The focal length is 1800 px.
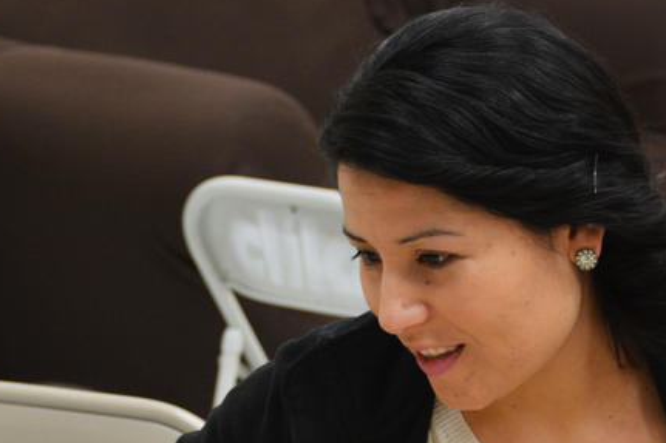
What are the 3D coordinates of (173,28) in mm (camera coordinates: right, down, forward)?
(-340, -412, 3863)

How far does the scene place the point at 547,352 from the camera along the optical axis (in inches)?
53.2

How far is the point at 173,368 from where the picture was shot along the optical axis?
3.12 meters

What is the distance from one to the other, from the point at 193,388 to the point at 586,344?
176cm

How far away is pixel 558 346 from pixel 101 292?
1869 mm

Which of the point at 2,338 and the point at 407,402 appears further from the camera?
the point at 2,338

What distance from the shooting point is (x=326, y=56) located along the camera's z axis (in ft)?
13.8

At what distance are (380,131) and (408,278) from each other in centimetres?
11

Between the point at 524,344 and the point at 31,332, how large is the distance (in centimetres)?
205

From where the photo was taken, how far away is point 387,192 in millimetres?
1290

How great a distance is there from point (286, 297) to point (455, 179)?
1.25 metres

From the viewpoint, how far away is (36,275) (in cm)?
321

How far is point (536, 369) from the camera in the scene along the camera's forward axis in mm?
1367

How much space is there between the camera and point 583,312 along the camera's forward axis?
1.40m

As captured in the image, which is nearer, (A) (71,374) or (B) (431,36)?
(B) (431,36)

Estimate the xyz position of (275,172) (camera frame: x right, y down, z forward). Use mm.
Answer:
(-97, -84, 3076)

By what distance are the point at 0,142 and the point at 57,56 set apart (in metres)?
0.24

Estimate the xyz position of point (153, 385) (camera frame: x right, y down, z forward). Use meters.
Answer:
(-0.31, 0.29, 3.15)

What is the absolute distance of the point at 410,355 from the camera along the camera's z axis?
144cm

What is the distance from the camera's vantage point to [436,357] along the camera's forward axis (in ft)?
4.42
